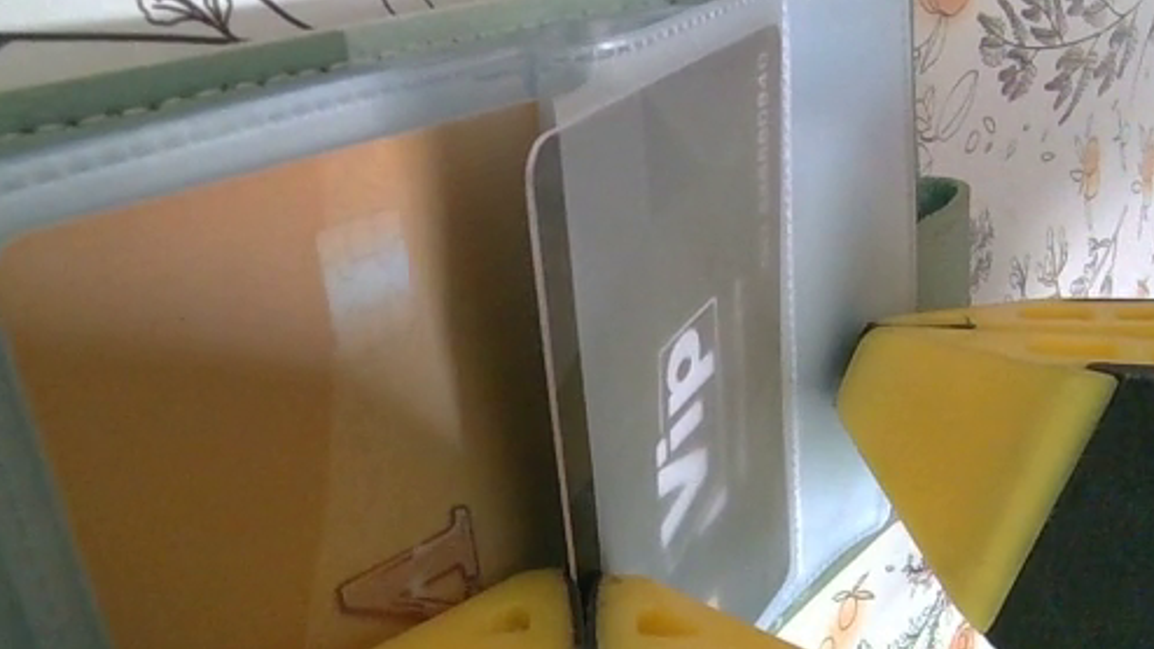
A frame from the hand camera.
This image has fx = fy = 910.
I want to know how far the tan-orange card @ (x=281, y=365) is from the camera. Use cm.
Depth: 6.9 centimeters.
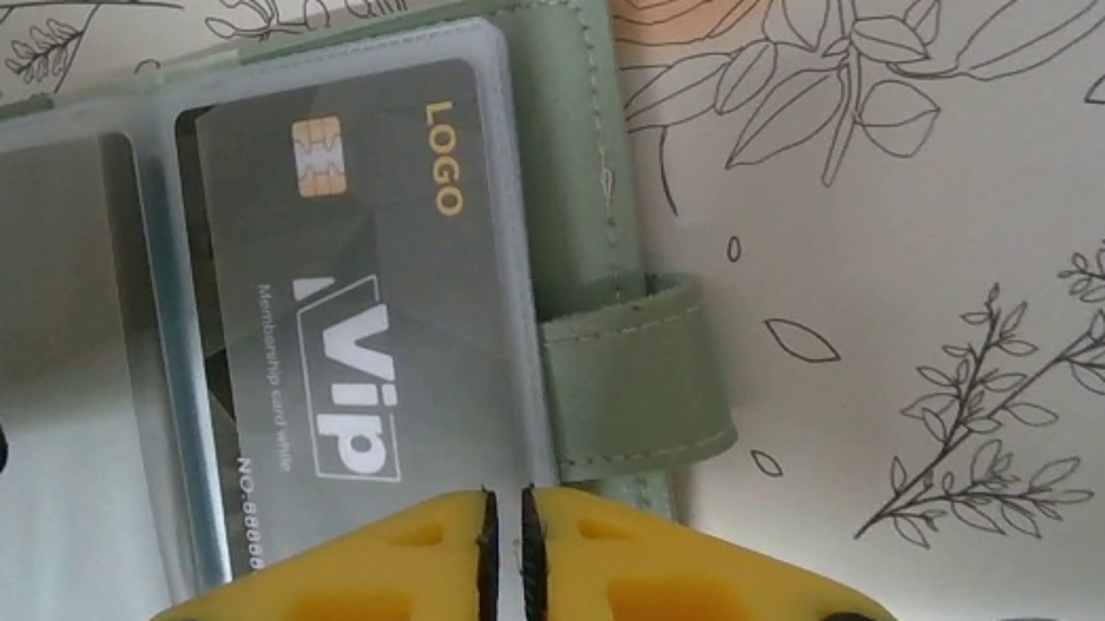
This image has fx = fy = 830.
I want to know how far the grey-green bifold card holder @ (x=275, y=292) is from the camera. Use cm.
Depth: 12.3 centimeters.
